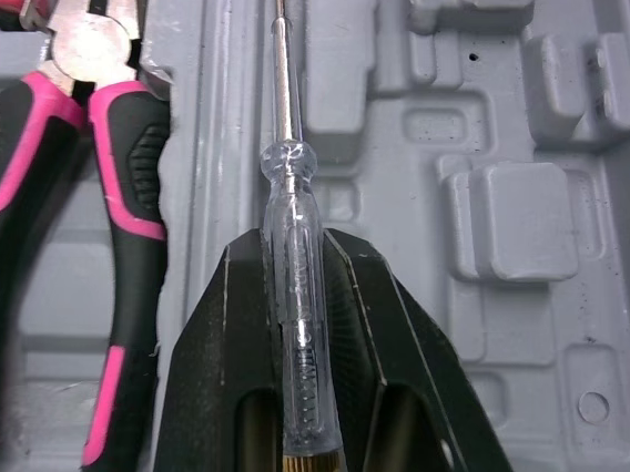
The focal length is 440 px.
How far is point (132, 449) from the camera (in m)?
0.11
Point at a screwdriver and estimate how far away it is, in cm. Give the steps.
Pixel: (290, 164)
Opposite edges: (263, 226), (319, 222)
Size in the image = √((319 - 263)² + (226 - 222)²) = 56 px
Physical size ≈ 1.4 cm
Depth = focal length · physical size / size in the image = 440 · 1.4 / 56 = 11.0 cm
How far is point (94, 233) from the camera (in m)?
0.13
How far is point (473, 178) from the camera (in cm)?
11.6
